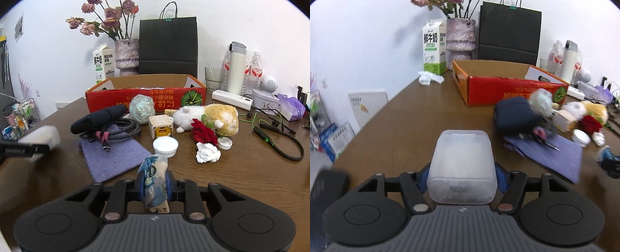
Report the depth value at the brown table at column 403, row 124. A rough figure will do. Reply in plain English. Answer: About 27cm.
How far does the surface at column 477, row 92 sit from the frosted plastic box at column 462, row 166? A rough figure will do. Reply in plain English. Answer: Around 21cm.
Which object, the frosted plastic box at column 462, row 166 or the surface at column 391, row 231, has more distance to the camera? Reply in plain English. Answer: The frosted plastic box at column 462, row 166, by depth.
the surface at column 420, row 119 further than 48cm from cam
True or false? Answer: false
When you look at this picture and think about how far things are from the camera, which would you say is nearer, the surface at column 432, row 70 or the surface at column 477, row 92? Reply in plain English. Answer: The surface at column 477, row 92, I think.
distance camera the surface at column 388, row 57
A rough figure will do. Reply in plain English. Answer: It's roughly 68cm from the lens.
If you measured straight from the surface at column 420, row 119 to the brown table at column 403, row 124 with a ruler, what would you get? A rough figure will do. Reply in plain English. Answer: Straight line: 4cm.
